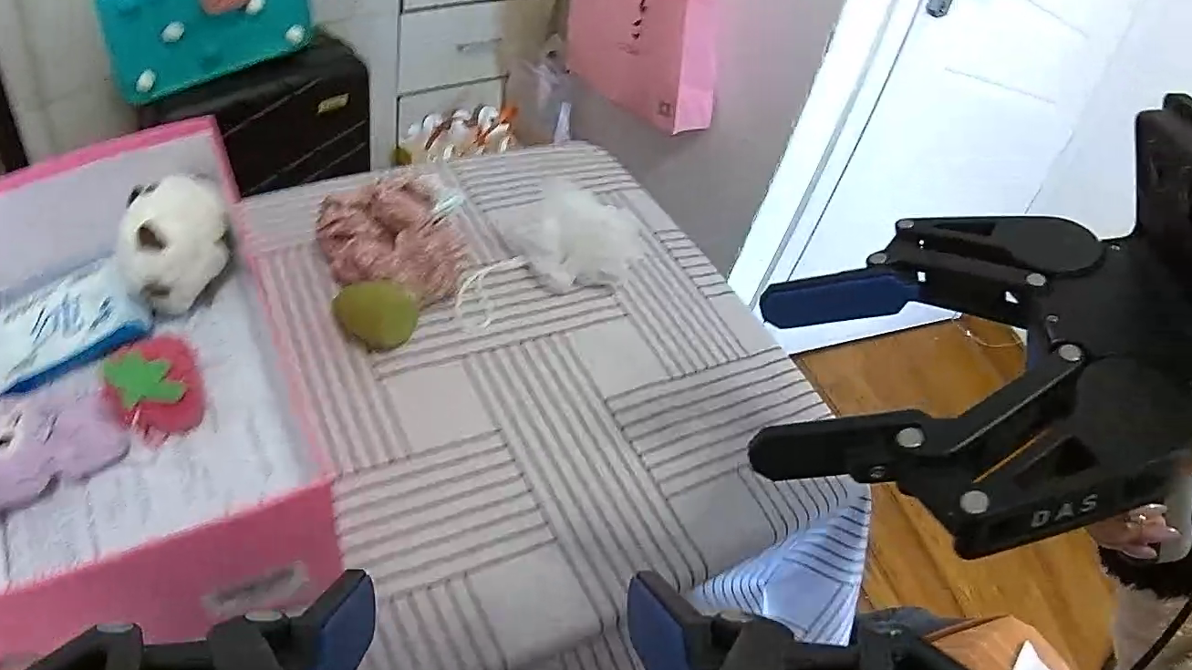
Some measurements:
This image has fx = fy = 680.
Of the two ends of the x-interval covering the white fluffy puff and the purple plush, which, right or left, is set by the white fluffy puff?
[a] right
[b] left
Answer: a
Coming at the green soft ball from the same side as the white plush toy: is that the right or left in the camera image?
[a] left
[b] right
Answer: a
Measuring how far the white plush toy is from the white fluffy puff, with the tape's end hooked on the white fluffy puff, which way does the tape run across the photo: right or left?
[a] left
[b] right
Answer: a
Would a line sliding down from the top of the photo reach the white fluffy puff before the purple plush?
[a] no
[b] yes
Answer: b
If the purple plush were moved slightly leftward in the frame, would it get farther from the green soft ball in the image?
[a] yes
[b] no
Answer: a
